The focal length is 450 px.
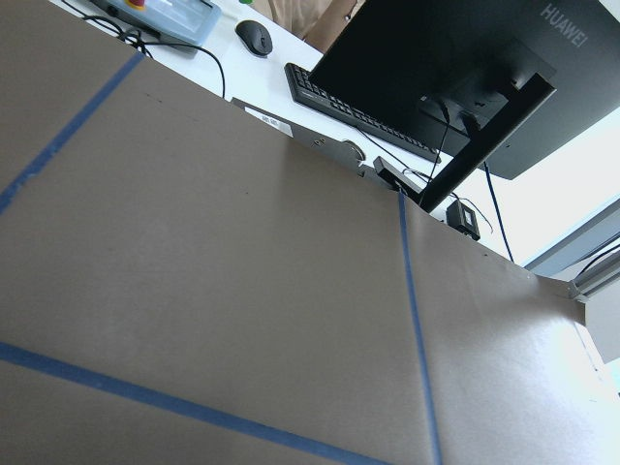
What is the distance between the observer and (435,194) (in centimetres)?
75.0

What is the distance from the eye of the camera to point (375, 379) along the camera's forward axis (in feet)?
1.359

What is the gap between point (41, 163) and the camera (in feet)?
1.191

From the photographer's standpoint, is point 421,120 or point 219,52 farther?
point 219,52

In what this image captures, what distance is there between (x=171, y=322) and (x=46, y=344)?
0.083 m

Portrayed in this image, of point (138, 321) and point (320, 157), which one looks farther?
point (320, 157)

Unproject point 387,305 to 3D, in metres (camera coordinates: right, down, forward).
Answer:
(0.084, 0.082, 0.494)

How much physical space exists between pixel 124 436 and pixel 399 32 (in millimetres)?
582

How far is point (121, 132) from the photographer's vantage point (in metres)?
0.437

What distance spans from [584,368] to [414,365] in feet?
1.209

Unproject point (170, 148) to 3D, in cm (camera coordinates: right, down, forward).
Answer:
(-14.4, -8.5, 46.2)

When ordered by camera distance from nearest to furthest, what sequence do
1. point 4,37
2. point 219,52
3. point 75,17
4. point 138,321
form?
point 138,321, point 4,37, point 75,17, point 219,52

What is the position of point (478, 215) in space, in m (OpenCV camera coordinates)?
(0.404, -0.038, 1.085)

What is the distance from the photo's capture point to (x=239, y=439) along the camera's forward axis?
308 mm

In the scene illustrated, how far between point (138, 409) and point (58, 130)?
0.841 feet

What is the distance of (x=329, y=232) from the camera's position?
20.54 inches

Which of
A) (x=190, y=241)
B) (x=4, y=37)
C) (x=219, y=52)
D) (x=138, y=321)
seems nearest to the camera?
(x=138, y=321)

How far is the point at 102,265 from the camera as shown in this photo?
0.334m

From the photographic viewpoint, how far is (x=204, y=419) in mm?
304

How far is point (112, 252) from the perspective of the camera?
13.63 inches

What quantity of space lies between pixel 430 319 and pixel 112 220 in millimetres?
358

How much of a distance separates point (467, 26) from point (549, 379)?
489 mm
